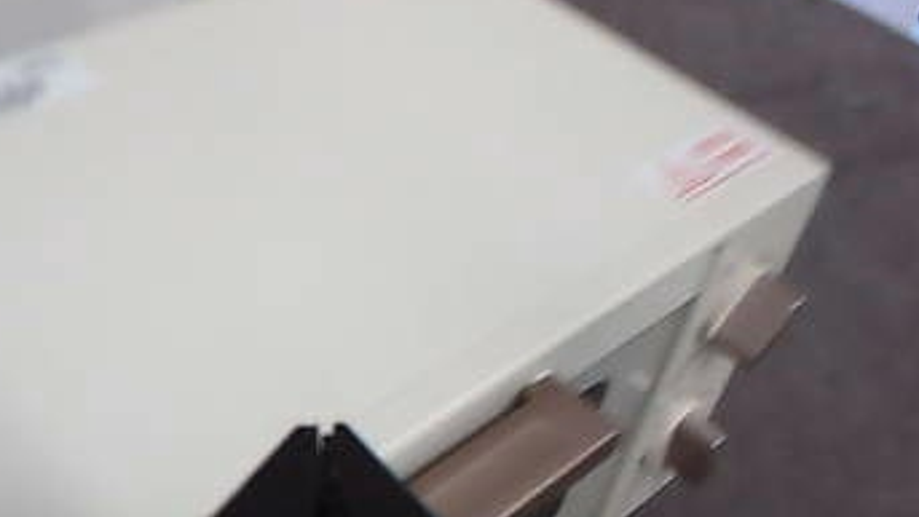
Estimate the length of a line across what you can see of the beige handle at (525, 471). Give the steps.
Actual size ≈ 2.7 cm
Edge pixels: (485, 426), (554, 505)
Size in pixels = √((554 − 485)² + (505 − 426)²) = 105 px
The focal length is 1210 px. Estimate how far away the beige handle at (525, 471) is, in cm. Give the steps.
Depth = focal length × actual size ÷ size in pixels = 1210 × 2.7 ÷ 105 = 31.1 cm
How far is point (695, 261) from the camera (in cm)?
38.7
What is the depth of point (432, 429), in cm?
32.0
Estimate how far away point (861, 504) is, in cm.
57.7
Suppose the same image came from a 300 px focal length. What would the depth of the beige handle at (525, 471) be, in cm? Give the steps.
Depth = focal length × actual size ÷ size in pixels = 300 × 2.7 ÷ 105 = 7.7 cm
